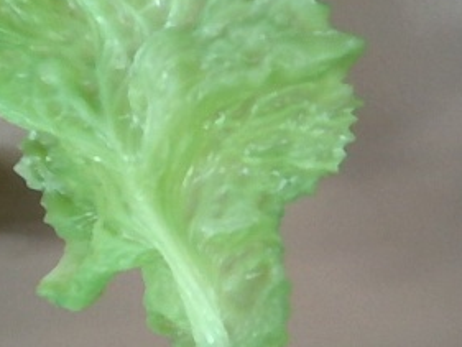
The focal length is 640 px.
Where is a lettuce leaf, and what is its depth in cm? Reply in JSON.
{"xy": [150, 32], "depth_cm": 15.2}
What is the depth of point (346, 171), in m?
0.332
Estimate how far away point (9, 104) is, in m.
0.149
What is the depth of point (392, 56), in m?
0.317
